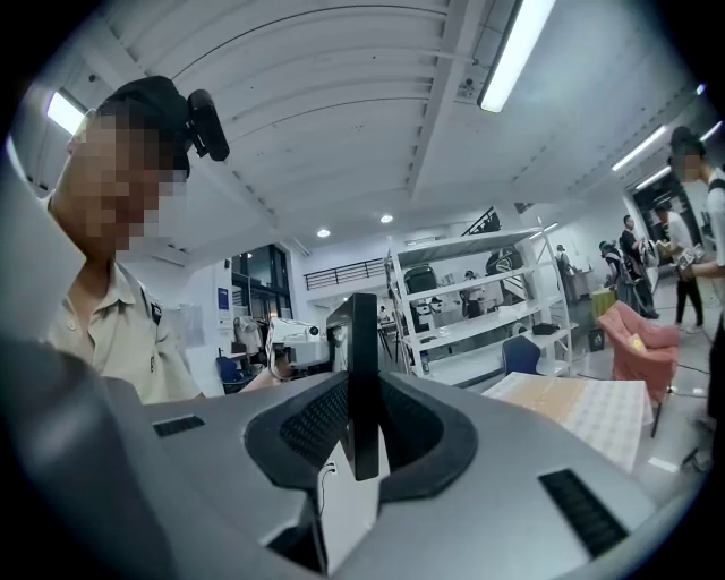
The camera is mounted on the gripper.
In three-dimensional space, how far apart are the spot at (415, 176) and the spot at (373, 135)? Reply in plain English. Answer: I get 2.4 feet.
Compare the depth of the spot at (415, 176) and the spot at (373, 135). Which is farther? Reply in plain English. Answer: The more distant is the spot at (415, 176).
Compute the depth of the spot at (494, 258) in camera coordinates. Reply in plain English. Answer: The depth is 5.4 feet.
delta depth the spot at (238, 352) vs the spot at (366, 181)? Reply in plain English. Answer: Approximately 3.9 feet.
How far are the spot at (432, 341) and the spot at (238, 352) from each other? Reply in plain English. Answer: My estimate is 12.7 feet.
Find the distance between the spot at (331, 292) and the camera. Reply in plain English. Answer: 25.1 feet.
